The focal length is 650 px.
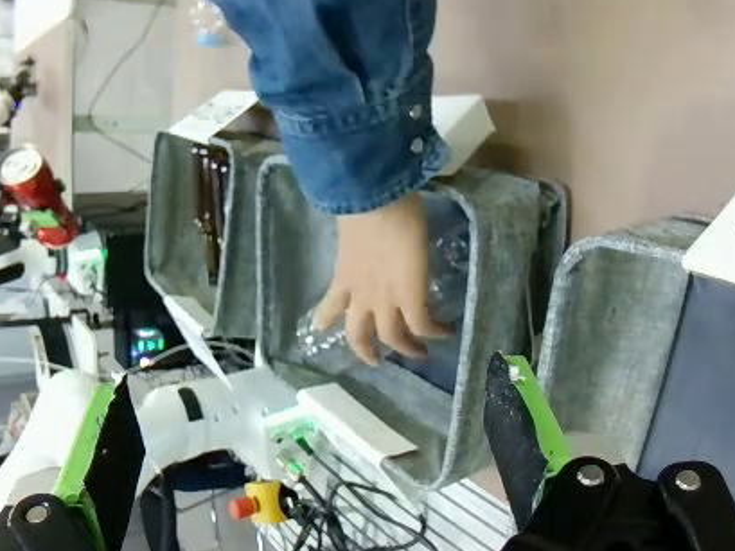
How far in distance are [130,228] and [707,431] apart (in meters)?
1.808

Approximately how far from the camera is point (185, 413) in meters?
0.905

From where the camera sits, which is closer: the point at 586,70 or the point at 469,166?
the point at 586,70

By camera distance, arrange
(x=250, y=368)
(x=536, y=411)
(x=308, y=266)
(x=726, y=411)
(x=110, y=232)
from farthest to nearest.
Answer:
(x=110, y=232), (x=250, y=368), (x=308, y=266), (x=726, y=411), (x=536, y=411)

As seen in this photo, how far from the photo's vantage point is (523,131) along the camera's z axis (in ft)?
1.573

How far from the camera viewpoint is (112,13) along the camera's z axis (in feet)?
7.973

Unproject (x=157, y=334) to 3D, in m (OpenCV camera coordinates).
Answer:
(-0.700, 0.205, 2.117)

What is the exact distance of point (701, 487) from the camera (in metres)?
0.100

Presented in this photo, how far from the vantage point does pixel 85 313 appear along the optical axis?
6.249 feet

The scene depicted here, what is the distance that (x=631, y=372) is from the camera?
15.67 inches

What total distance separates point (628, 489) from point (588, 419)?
1.070ft

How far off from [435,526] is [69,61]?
1.596m

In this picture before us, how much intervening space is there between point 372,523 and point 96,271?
128.2 centimetres

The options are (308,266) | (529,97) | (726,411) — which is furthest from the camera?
(308,266)

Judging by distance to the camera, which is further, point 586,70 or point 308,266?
point 308,266

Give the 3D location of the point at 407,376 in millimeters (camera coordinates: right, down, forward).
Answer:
(38, 93, 604)

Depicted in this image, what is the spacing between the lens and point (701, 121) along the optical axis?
0.365 metres

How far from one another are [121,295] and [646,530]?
2.006 meters

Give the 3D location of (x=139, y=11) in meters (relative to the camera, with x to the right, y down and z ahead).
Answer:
(-0.940, -1.108, 2.475)

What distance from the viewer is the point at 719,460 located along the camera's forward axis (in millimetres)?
369

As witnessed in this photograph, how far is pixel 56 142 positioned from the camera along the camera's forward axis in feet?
5.807

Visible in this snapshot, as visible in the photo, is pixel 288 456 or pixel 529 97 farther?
pixel 288 456

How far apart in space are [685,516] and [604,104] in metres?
0.377
